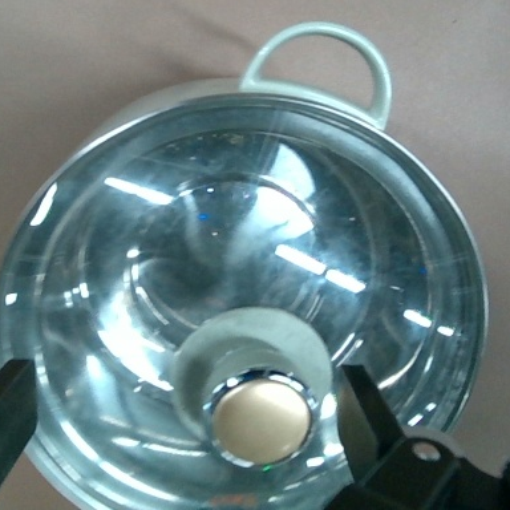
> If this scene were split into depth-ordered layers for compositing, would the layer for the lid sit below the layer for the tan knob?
yes
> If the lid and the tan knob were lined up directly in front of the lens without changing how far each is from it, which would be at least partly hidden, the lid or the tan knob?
the lid
